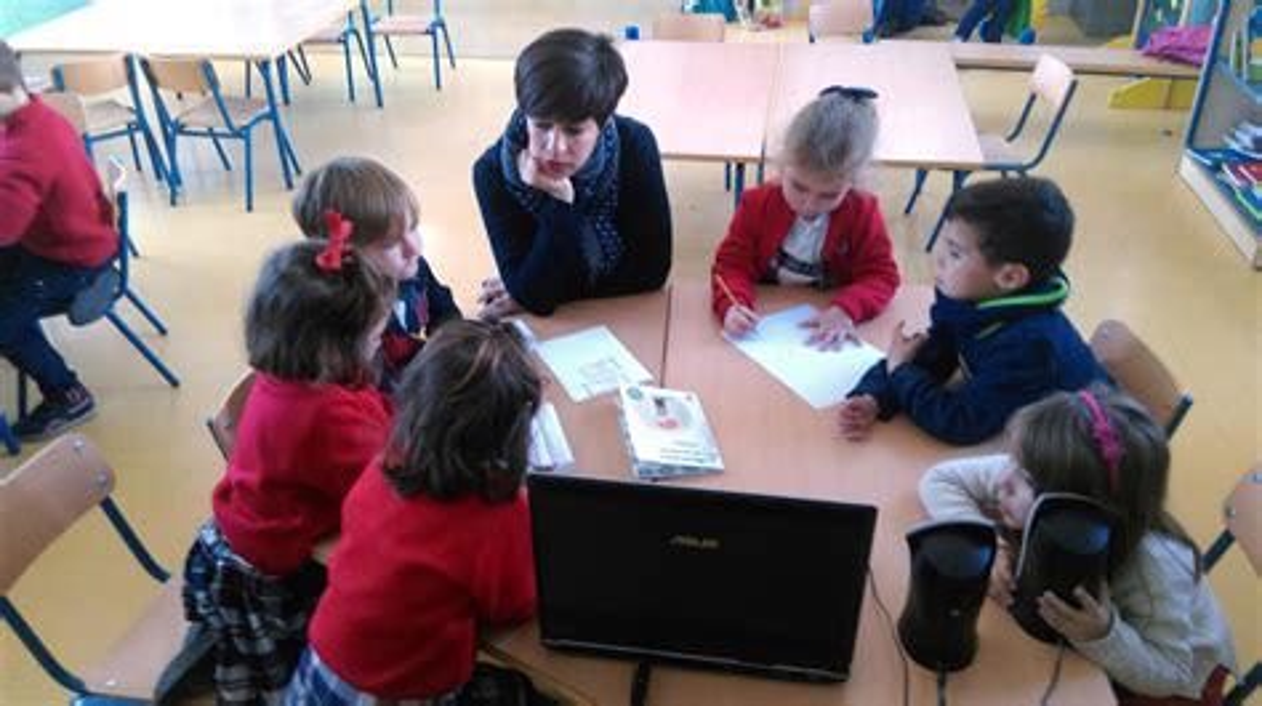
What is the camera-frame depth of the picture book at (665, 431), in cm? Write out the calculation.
Edges: (621, 389), (723, 469)
Physical size parallel to the image plane ≈ 23.1 cm
Size in pixels = √((723 − 621)² + (469 − 389)²) = 130 px
Focal length ≈ 900 px
Distance = focal length × physical size / size in pixels = 900 × 23.1 / 130 = 159.9 cm
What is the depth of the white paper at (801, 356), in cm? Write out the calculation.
Edges: (726, 335), (884, 354)
Physical size parallel to the image plane ≈ 32.6 cm
Size in pixels = √((884 − 726)² + (354 − 335)²) = 159 px
Distance = focal length × physical size / size in pixels = 900 × 32.6 / 159 = 184.5 cm
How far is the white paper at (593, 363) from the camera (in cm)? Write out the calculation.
Edges: (533, 345), (653, 379)
Physical size parallel to the image plane ≈ 25.4 cm
Size in pixels = √((653 − 533)² + (379 − 345)²) = 125 px
Distance = focal length × physical size / size in pixels = 900 × 25.4 / 125 = 182.9 cm
